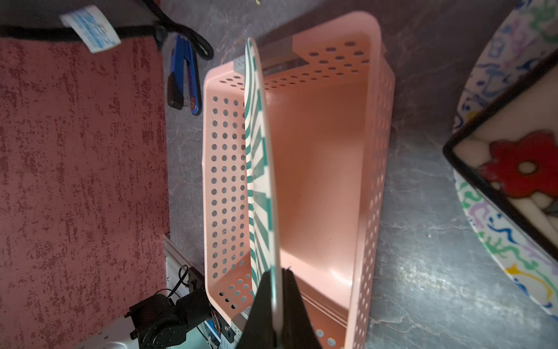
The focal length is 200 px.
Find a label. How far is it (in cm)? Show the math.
Pixel: (88, 21)
Edge pixels: (80, 37), (105, 17)
Size in the image = √((105 − 80)² + (37 − 17)²) = 32 px
True size ≈ 2.7 cm
Depth = focal length × true size / size in the image = 200 × 2.7 / 32 = 16.9 cm
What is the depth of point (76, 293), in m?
0.528
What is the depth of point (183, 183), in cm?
52.7
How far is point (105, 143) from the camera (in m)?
0.535
